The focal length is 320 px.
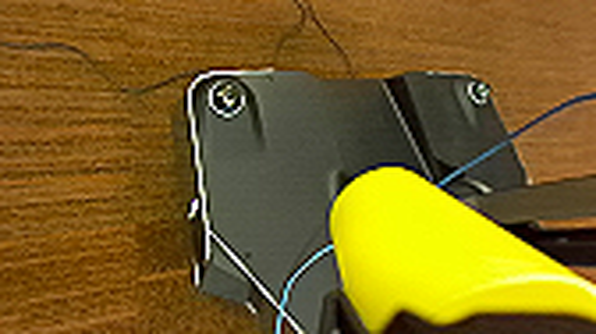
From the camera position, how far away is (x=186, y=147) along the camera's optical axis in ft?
1.60

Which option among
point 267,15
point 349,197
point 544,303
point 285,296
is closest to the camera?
point 544,303

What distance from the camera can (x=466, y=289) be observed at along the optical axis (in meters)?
0.09

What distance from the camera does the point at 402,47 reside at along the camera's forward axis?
38.48 inches

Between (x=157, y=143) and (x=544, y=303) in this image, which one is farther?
(x=157, y=143)

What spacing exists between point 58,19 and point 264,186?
0.65 metres

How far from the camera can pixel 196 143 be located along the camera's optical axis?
46.3 centimetres

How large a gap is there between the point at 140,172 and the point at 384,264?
26.53 inches

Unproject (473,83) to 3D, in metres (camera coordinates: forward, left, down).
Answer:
(0.693, -0.379, -0.180)

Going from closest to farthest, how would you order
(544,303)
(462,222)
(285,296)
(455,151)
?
(544,303), (462,222), (285,296), (455,151)

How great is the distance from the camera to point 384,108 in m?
0.65

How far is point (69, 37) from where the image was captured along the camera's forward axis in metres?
0.71

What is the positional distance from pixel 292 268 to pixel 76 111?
575 mm

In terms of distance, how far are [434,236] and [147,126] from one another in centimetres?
72.7

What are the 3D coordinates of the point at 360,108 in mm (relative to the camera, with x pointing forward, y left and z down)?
(633, -122, -116)

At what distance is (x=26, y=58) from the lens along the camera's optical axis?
2.226 feet

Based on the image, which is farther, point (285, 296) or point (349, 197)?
point (285, 296)

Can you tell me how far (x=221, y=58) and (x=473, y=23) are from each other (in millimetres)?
850

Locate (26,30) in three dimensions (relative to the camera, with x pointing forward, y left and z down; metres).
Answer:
(0.693, 0.585, -0.295)

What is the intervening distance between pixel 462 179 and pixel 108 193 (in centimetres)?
68.8

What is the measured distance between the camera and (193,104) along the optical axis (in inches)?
18.91

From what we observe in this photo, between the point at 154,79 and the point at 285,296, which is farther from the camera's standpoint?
the point at 154,79

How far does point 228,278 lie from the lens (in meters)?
0.44
